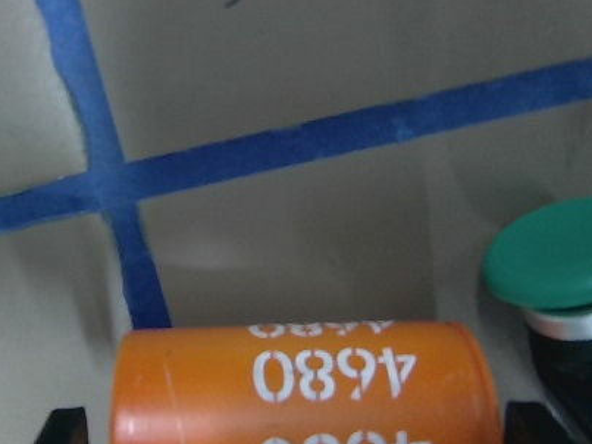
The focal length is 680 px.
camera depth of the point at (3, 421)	18.2 cm
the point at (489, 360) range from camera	19.0 cm
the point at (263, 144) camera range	16.4 cm
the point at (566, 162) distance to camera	17.3 cm
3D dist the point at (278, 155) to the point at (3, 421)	10.4 cm
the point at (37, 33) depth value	15.0 cm
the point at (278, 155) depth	16.5 cm
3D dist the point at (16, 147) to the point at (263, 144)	6.0 cm
